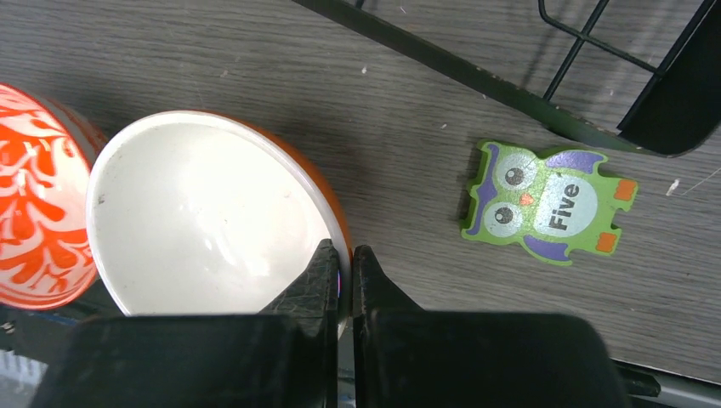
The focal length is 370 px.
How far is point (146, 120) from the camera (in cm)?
12.7
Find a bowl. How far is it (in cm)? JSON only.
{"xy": [213, 207], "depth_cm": 18.0}
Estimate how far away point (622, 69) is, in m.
0.166
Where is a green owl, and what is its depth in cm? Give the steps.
Position in the image: (547, 203)
Edge pixels: (470, 185), (613, 216)
Span in pixels = sqrt((613 - 470)**2 + (216 - 185)**2) = 146 px
Real span ~ 6.4 cm
Distance from the camera = focal length * real span / span in pixels = 370 * 6.4 / 146 = 16.2 cm
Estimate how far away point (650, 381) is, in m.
0.197
